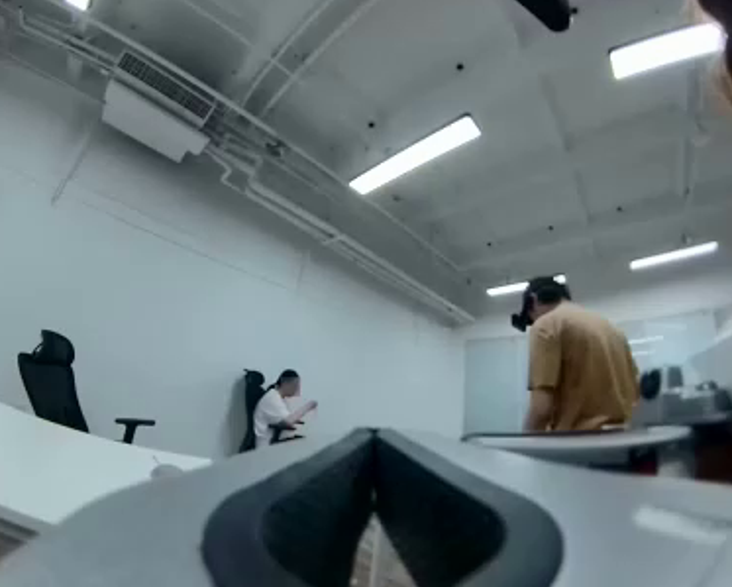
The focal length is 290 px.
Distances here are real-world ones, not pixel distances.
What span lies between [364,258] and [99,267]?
2663 mm

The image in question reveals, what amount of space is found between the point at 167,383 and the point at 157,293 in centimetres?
75.3

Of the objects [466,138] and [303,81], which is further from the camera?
[303,81]

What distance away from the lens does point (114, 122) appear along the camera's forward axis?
1778 millimetres

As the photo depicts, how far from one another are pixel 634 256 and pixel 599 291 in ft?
2.832

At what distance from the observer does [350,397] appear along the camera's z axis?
342.2cm

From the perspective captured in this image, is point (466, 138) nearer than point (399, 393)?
Yes

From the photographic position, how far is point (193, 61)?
1844 mm

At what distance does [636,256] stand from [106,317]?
6743 mm

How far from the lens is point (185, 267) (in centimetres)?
237.0

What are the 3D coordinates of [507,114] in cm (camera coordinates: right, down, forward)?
(133.9, -167.8, 236.6)

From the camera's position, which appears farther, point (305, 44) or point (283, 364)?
point (283, 364)

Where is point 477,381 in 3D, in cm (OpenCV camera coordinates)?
(194.7, 155.0, 488.3)

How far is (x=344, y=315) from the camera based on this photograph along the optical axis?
3.625 metres

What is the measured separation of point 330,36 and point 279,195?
1.382 meters

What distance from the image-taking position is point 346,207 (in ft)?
10.796

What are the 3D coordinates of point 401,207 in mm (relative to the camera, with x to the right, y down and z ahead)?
(477, -1161, 3845)

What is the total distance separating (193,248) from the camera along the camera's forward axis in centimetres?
244.1

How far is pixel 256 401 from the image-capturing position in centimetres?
238.0

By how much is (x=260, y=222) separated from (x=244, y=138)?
0.900 m

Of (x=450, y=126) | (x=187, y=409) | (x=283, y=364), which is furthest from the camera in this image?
(x=283, y=364)

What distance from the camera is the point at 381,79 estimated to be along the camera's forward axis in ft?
7.153

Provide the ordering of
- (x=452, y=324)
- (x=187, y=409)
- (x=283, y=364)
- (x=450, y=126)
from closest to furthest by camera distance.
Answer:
1. (x=450, y=126)
2. (x=187, y=409)
3. (x=283, y=364)
4. (x=452, y=324)
